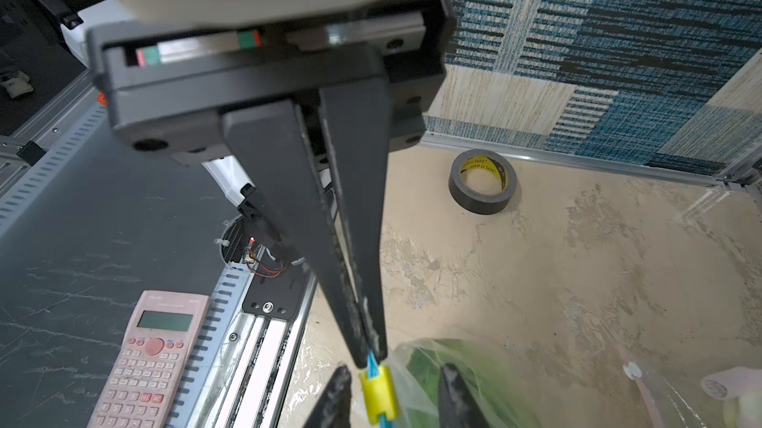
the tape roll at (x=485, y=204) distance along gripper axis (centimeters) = 37.9
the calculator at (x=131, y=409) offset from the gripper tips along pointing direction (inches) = 5.8
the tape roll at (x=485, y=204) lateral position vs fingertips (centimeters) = right by 13.6
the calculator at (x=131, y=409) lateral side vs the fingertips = left
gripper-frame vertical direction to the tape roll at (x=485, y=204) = down
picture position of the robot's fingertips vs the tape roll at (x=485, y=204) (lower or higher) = lower
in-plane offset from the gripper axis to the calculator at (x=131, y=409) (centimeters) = left by 28.6; down by 24.2
